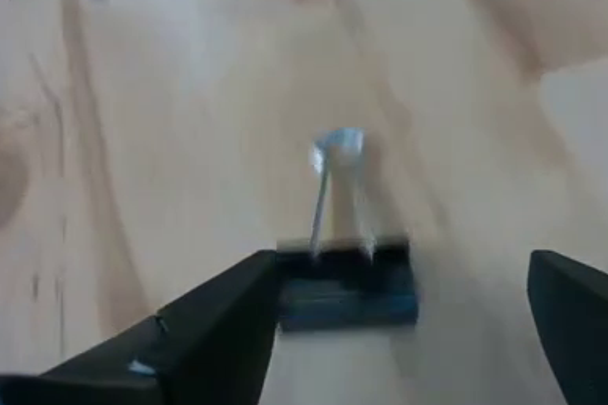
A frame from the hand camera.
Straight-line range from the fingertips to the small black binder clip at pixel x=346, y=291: 1.7 centimetres.
